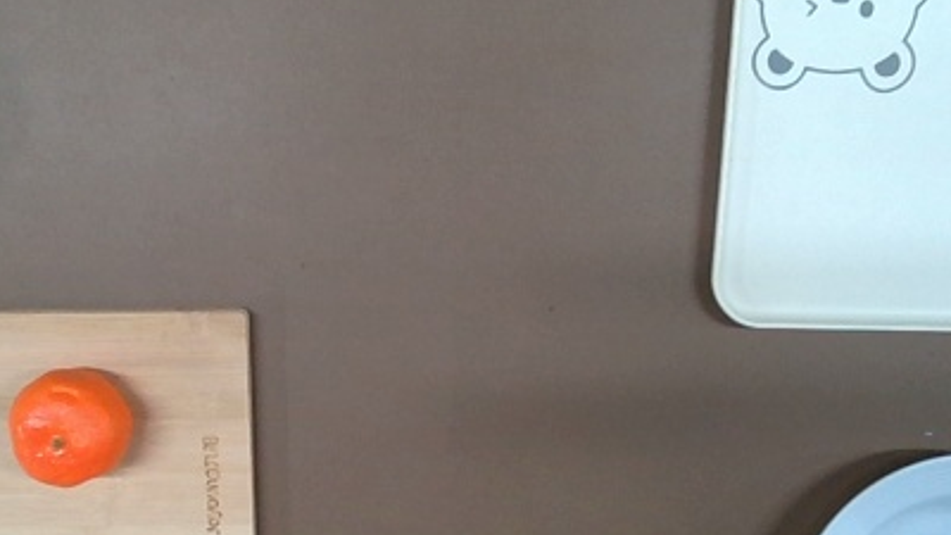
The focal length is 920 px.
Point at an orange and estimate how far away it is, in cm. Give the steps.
Pixel: (72, 419)
Opposite edges: (14, 447), (127, 402)
Size in the image = sqrt((127 - 14)^2 + (447 - 402)^2) = 122 px
Physical size ≈ 7.2 cm
Depth = focal length * physical size / size in the image = 920 * 7.2 / 122 = 54.3 cm
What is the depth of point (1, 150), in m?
0.600
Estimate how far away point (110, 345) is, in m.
0.609
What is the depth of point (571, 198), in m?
0.604
